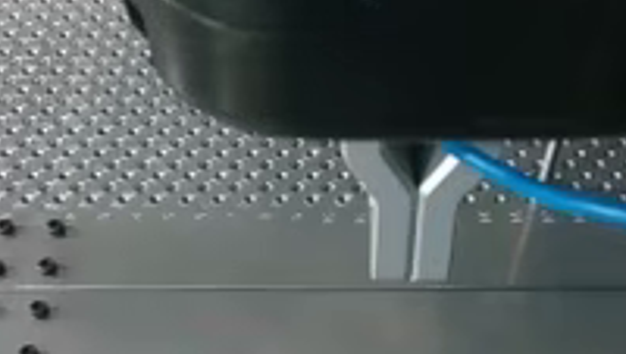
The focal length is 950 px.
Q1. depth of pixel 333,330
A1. Roughly 21.2 in.

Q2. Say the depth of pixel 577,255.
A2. Roughly 22.7 in.

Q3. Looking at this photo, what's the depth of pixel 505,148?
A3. Roughly 25.1 in.

